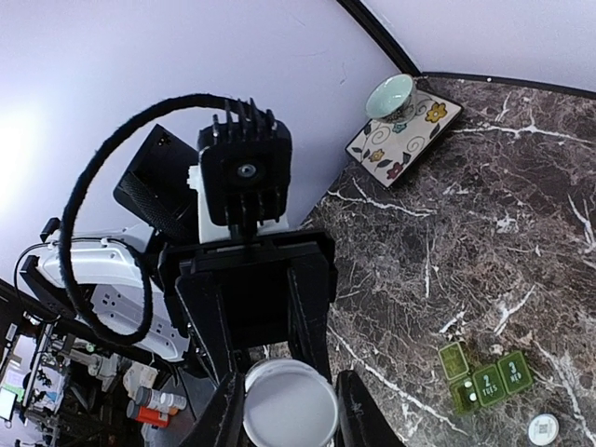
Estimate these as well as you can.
Query: Let me know the depth of pixel (x=490, y=289). Answer in m.
Result: It's about 0.324 meters away.
Query: Estimate the camera's range to pixel (x=146, y=208). Answer in m.
Result: 0.215 meters or so.
Query: For my depth test, please say which of pixel (x=79, y=372) and pixel (x=375, y=307) is the farther object.
Result: Pixel (x=79, y=372) lies farther out.
